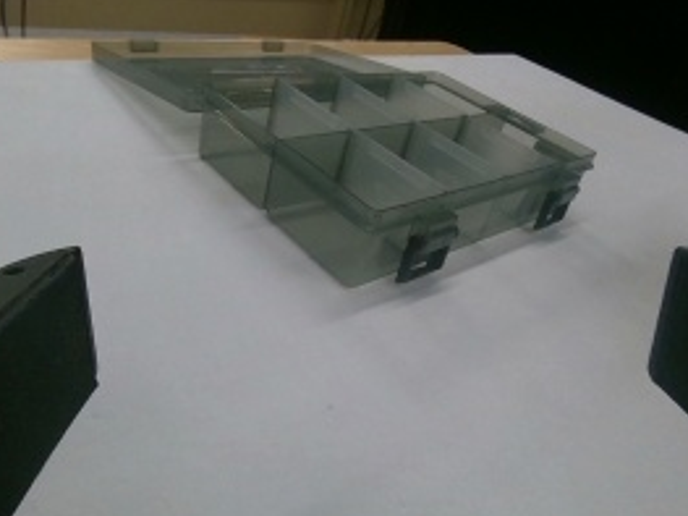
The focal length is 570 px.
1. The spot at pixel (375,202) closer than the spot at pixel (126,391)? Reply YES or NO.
NO
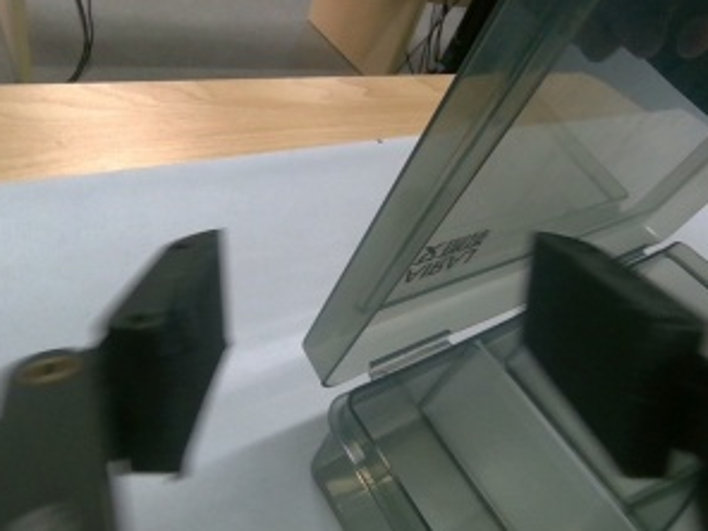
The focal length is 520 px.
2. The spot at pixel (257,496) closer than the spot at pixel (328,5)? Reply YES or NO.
YES
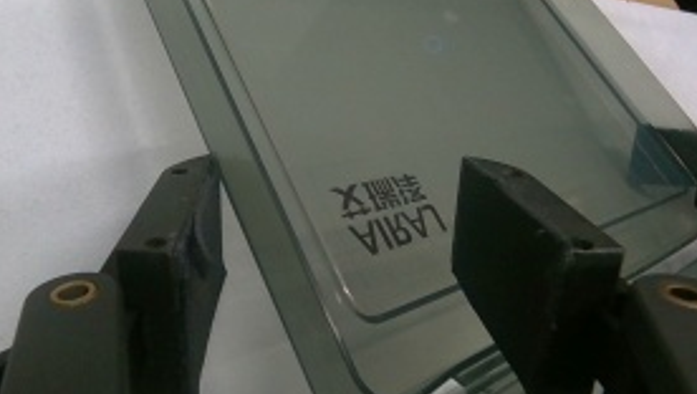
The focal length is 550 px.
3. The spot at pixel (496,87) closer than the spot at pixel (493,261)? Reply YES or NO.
NO
